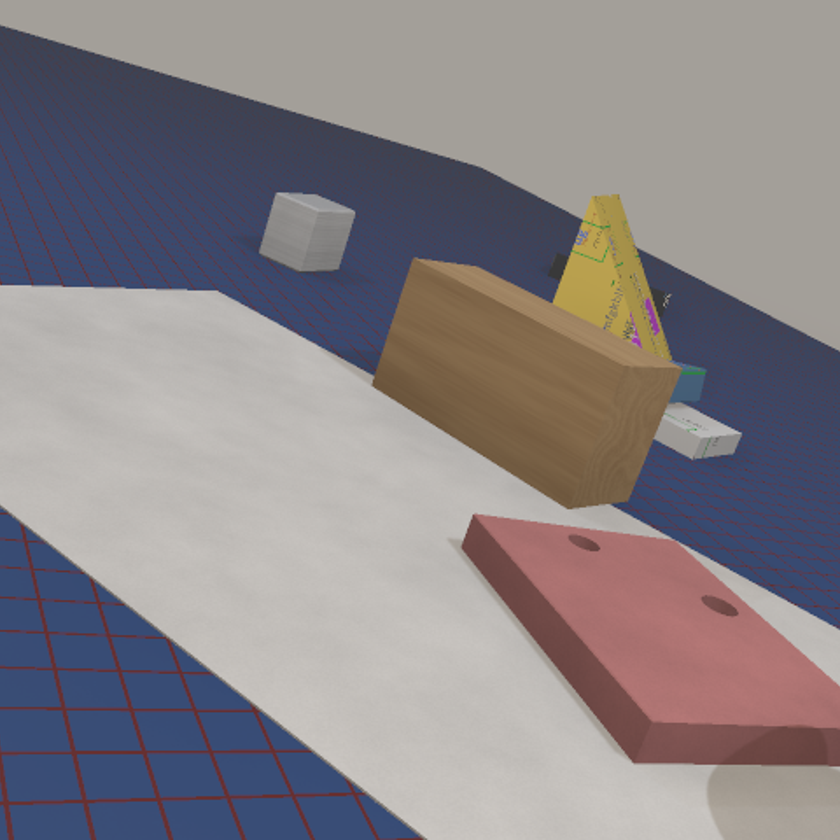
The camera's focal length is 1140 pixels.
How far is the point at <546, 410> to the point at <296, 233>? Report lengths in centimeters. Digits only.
29.7
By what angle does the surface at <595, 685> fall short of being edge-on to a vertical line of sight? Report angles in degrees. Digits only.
0
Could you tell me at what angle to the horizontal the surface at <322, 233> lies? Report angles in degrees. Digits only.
90
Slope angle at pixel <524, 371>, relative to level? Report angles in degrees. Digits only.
90
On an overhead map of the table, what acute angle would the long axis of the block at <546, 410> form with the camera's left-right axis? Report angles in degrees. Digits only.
44
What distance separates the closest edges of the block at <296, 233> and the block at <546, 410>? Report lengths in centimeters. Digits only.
18.2
